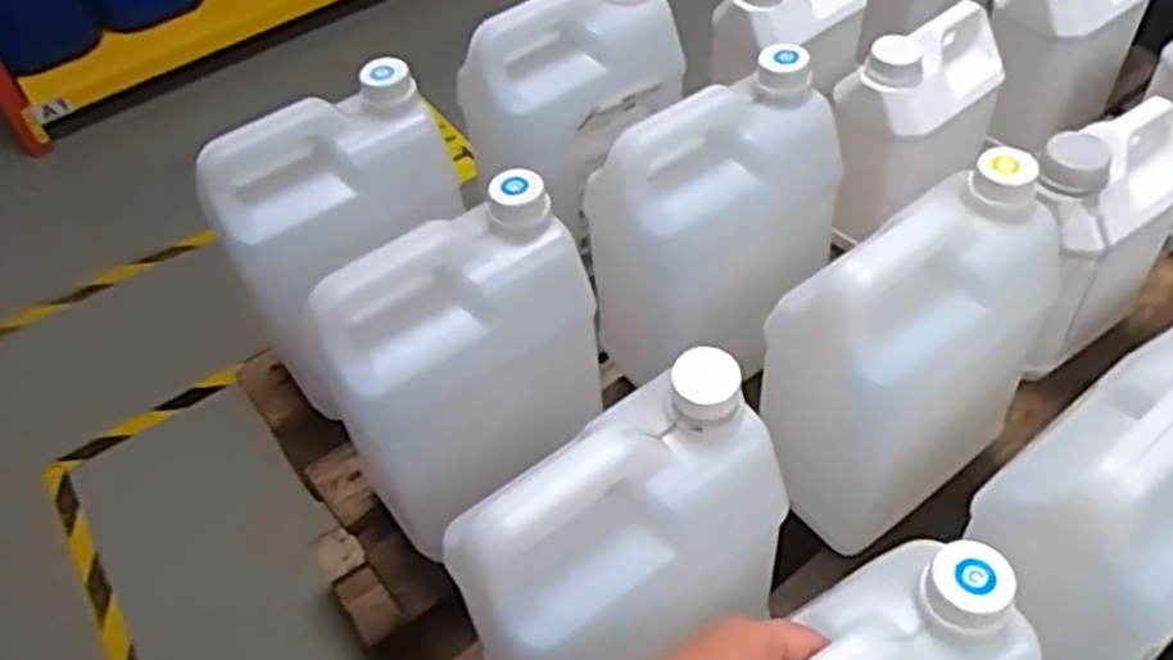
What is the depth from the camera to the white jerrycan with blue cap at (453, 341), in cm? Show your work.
Opposite edges: (350, 437), (592, 290)
Physical size parallel to the image plane ~ 22.1 cm
Size in the image = sqrt((592 - 350)**2 + (437 - 290)**2) = 283 px
Focal length ~ 970 px
Distance from the camera = focal length * physical size / size in the image = 970 * 22.1 / 283 = 75.7 cm
